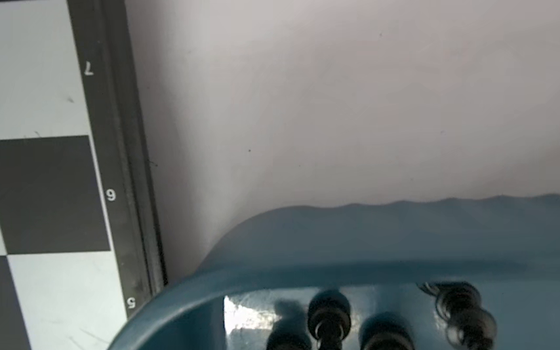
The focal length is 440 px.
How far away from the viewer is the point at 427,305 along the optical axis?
0.156 metres

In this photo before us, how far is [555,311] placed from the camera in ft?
0.498

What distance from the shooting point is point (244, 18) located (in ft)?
0.455

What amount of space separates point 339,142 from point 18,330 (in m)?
0.125

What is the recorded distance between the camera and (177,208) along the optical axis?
0.521ft

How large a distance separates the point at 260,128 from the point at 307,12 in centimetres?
3.7

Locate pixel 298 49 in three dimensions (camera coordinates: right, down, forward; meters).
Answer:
(0.006, -0.037, 0.140)

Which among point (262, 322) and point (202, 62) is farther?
point (262, 322)

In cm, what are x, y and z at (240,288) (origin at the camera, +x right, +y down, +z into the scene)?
(-0.8, 2.1, 8.9)

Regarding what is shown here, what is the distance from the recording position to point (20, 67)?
5.11 inches

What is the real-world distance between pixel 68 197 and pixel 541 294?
161 mm

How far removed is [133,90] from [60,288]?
6.9cm

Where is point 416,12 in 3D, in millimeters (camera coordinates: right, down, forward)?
(42, -46, 133)

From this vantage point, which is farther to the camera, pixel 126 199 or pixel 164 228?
pixel 164 228

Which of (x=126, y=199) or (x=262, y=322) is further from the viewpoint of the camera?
(x=262, y=322)

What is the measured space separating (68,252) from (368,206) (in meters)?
0.099

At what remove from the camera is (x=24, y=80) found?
0.131m

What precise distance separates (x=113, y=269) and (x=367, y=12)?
0.111 metres

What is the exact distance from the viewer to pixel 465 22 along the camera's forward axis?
0.435ft

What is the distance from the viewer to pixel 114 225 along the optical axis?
5.53 inches

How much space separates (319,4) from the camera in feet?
0.444
